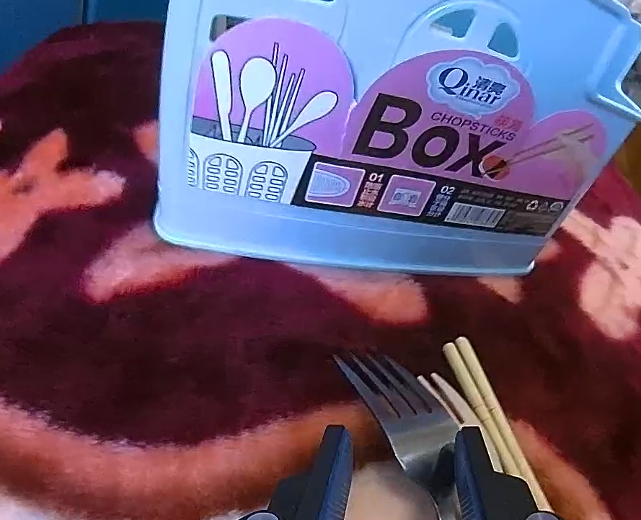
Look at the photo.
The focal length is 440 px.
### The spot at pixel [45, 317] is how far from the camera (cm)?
13.4 centimeters

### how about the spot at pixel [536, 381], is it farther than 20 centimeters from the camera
no

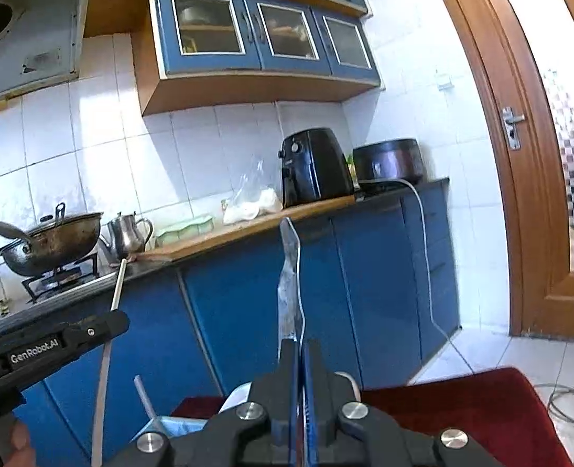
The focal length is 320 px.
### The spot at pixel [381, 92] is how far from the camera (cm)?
150.8 centimeters

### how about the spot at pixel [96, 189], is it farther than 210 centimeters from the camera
no

